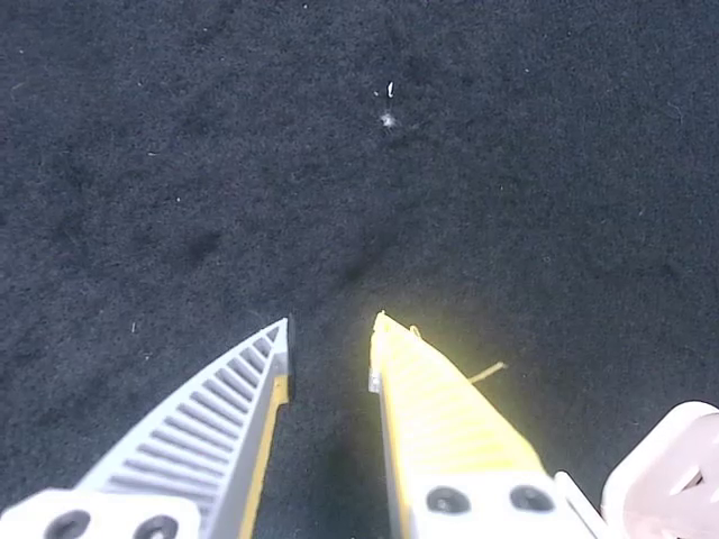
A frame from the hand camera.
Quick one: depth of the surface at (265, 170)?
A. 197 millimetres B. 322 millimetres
A.
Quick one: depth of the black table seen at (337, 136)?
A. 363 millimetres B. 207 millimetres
B.
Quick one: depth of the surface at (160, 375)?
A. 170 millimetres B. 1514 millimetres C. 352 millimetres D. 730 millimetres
A.
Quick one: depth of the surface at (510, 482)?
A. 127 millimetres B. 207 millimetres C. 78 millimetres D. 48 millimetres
C.
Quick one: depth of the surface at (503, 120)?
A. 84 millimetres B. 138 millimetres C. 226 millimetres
C.
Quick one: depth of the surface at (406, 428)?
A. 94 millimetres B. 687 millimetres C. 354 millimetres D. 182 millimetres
A.
